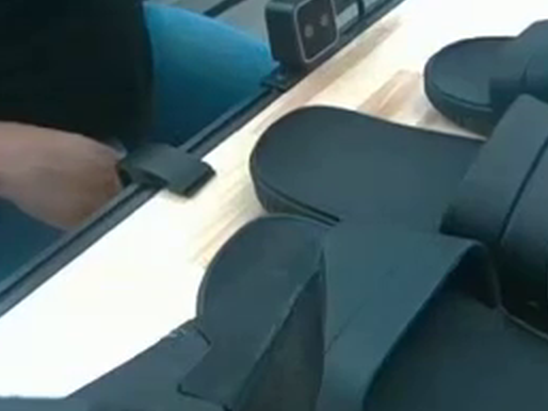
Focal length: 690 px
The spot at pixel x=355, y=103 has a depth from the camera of 45 cm.
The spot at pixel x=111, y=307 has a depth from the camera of 35 cm.
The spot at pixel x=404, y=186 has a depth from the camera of 34 cm.
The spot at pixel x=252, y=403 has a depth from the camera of 7 cm.
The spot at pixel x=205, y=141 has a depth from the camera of 44 cm.
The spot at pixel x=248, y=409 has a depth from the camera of 7 cm.
